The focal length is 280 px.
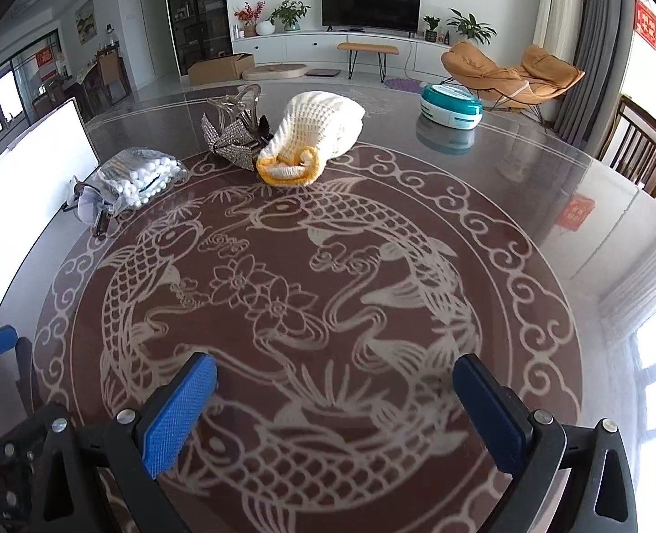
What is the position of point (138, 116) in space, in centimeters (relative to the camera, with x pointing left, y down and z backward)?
(32.8, -26.3, -35.2)

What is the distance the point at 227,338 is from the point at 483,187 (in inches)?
8.14

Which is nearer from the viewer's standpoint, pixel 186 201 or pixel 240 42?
pixel 186 201

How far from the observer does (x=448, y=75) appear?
6.139ft

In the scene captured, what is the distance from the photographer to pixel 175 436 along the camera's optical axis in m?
0.067

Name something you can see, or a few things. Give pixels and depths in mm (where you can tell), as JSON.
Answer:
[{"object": "yellow cuff", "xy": [312, 173], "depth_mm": 163}, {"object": "rhinestone bow", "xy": [232, 145], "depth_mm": 194}, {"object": "tall white container wall", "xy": [32, 181]}]

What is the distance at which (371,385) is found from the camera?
108 mm

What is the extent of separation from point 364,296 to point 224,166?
0.161m

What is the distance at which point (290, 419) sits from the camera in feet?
0.325

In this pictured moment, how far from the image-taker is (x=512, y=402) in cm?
6.7

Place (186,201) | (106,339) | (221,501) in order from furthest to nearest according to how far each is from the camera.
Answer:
(186,201) > (106,339) > (221,501)

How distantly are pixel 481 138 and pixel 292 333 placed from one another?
0.278 m

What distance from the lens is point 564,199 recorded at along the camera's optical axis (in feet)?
0.628

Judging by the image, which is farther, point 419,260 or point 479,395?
point 419,260

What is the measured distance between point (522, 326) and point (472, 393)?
0.062 metres

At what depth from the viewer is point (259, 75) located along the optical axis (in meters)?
2.017

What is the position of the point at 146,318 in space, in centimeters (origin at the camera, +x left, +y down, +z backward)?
(9.8, 2.7, -12.6)

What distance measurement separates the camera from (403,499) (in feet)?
0.253
